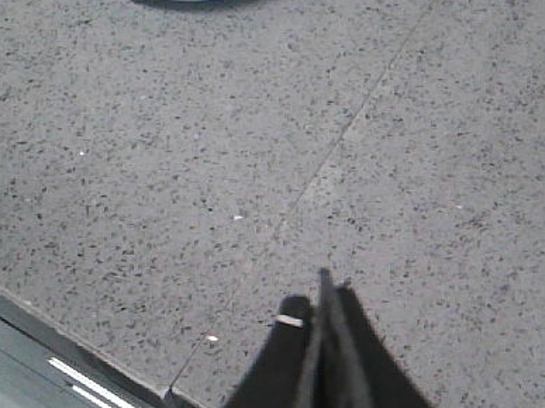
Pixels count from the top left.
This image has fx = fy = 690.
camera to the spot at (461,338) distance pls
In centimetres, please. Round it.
32 cm
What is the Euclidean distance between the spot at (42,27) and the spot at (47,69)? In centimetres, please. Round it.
3 cm
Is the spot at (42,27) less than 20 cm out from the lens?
no
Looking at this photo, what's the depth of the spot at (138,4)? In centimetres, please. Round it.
41 cm
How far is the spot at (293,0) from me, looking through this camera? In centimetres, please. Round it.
42 cm
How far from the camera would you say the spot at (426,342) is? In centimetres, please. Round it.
32 cm
